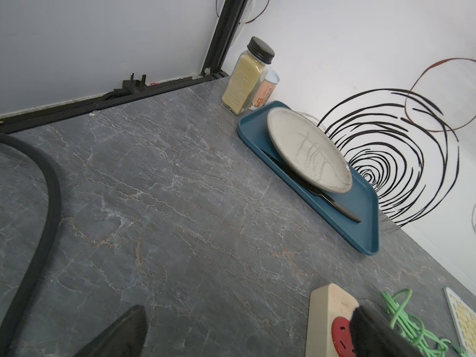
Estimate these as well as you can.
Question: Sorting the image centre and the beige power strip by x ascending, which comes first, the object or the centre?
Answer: the centre

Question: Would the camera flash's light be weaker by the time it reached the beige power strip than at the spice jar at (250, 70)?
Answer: no

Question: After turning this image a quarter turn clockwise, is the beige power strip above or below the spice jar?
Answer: below

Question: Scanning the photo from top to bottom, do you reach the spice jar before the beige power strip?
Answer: yes

